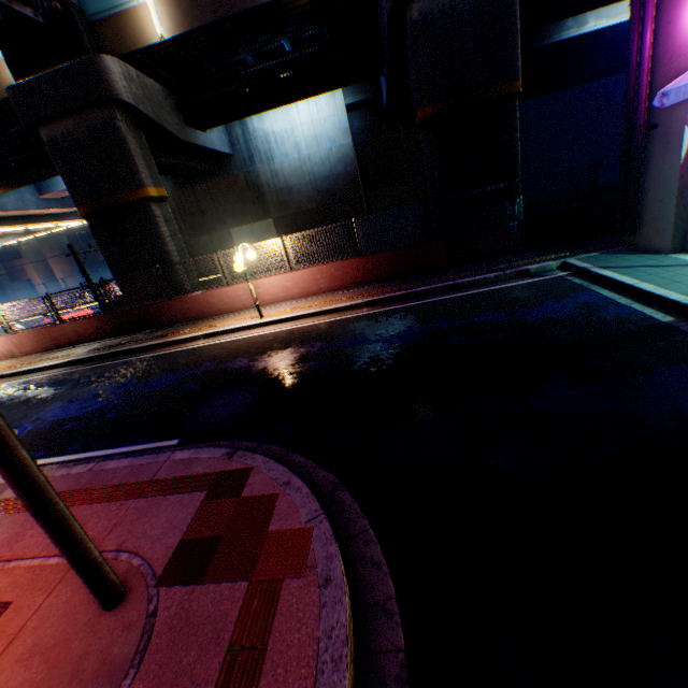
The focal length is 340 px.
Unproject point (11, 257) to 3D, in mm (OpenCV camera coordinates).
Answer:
(-57910, -15062, 59875)

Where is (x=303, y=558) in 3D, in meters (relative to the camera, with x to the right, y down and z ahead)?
(-0.37, 1.98, 3.17)

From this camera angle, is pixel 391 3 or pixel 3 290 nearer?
pixel 391 3

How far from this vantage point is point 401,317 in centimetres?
909

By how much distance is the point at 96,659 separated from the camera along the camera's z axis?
279cm

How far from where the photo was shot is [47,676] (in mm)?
2752

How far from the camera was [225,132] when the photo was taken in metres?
20.3

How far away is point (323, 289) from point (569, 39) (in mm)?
19324

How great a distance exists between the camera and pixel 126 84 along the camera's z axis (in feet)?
40.5

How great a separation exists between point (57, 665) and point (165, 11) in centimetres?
1681

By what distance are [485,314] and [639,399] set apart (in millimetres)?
3921

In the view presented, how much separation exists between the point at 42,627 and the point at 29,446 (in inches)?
218

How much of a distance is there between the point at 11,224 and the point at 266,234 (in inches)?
648

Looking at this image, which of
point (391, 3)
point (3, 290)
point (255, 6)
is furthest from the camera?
point (3, 290)

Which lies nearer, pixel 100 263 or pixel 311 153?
pixel 311 153

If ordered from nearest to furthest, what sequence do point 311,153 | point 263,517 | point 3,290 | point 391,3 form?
point 263,517 → point 391,3 → point 311,153 → point 3,290

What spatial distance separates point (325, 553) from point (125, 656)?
1.73 m

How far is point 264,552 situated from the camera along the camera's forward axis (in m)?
3.32

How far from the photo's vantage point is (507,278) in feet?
32.6

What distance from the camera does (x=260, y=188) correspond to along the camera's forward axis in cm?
2178

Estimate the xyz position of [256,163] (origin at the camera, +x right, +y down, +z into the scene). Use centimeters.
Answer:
(-541, -1111, 2123)

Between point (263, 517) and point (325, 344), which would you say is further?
point (325, 344)

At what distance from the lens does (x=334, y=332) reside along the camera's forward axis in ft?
30.2
